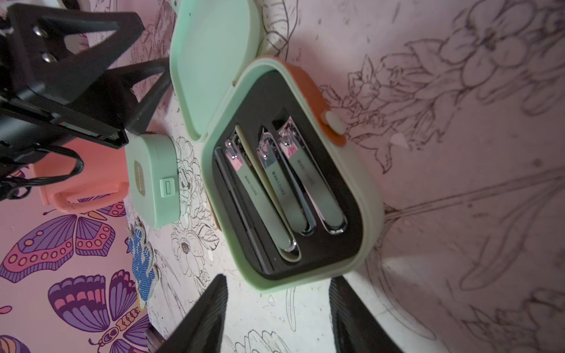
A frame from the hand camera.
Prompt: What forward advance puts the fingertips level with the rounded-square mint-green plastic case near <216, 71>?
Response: 0.104 meters

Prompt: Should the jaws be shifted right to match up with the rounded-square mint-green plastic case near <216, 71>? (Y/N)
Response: N

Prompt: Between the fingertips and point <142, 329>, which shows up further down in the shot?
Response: point <142, 329>

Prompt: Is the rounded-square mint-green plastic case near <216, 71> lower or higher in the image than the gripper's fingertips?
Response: higher

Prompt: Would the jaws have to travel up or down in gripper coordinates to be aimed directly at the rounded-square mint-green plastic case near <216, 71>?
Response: up

